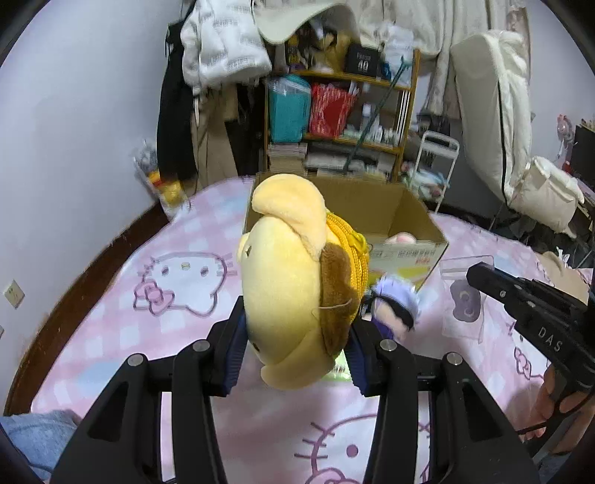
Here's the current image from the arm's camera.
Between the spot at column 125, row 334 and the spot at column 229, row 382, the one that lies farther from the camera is the spot at column 125, row 334.
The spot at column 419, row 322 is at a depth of two hundred seventy-six millimetres.
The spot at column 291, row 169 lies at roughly one thousand one hundred twenty-eight millimetres from the camera.
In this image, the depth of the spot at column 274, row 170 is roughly one thousand one hundred forty millimetres.
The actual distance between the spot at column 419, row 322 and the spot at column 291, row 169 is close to nine hundred ninety-nine millimetres.
